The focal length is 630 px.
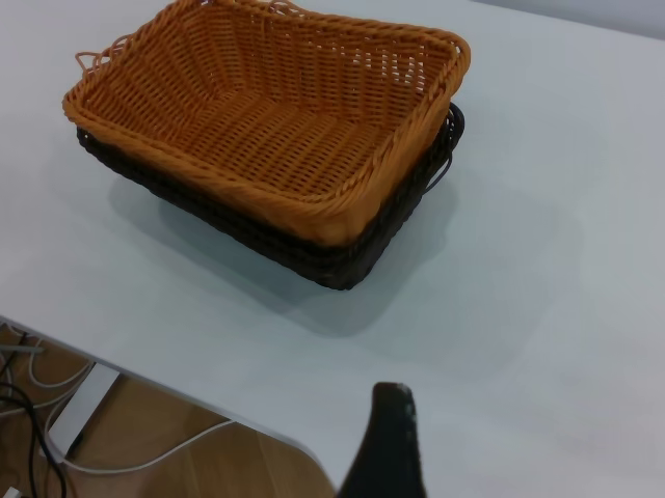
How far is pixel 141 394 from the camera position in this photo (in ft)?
4.82

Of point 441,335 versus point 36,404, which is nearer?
point 441,335

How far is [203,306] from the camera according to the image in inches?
21.78

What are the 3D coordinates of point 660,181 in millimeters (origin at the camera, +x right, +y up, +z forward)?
(311, 69, 596)

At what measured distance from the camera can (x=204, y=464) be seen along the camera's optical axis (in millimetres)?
1366

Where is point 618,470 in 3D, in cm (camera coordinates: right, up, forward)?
(20.8, -15.4, 45.5)

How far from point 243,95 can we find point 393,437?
1.862 ft

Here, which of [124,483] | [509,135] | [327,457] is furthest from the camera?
[124,483]

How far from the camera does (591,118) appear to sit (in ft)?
2.12

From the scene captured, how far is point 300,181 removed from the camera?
53.3 cm

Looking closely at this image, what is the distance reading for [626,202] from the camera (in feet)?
1.92

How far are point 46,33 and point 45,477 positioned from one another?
1.00 metres

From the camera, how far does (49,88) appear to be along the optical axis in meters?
0.73

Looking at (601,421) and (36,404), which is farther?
(36,404)

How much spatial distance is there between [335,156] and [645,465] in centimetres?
33.4

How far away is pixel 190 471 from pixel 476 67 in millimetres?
1046

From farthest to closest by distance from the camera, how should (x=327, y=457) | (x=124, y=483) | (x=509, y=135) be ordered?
1. (x=124, y=483)
2. (x=509, y=135)
3. (x=327, y=457)

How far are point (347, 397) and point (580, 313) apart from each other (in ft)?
0.67

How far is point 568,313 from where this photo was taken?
52.5 cm

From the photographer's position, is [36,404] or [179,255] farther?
[36,404]

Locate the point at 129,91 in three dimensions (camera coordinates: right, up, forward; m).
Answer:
(-0.177, 0.147, 0.571)

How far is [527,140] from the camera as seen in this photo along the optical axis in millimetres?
635
